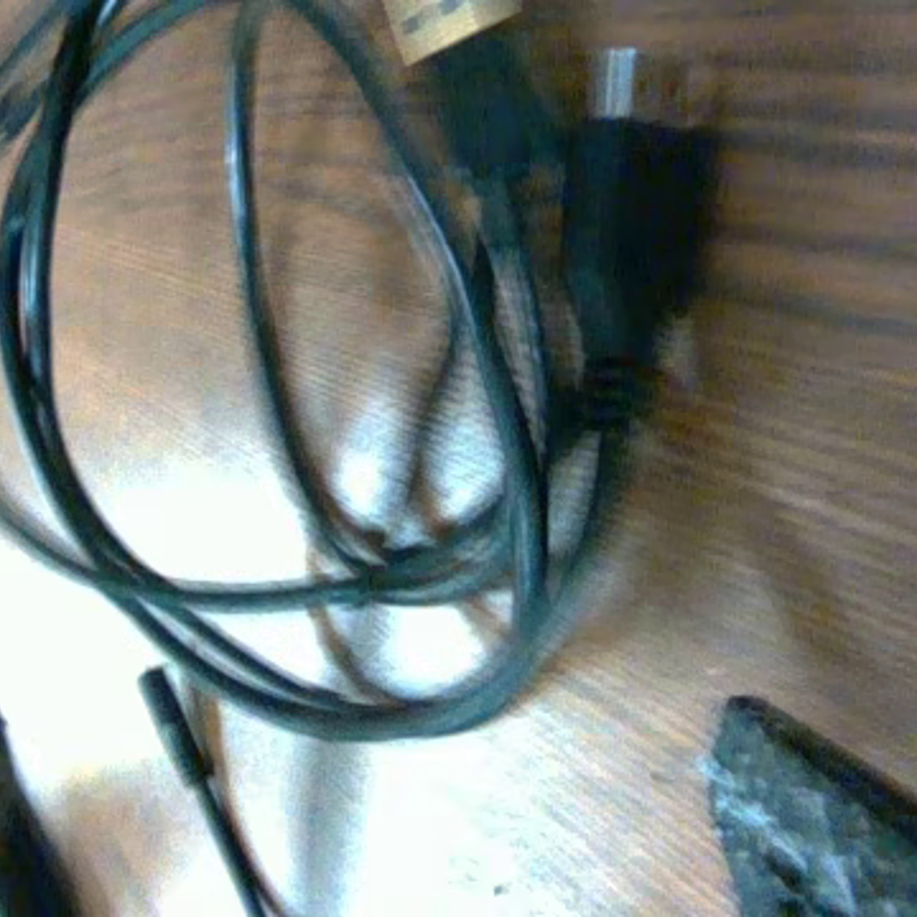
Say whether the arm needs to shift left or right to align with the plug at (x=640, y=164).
right
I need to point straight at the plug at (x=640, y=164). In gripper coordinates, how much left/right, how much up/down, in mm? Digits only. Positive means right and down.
[39, -60]
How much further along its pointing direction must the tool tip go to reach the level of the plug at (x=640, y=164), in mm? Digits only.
49
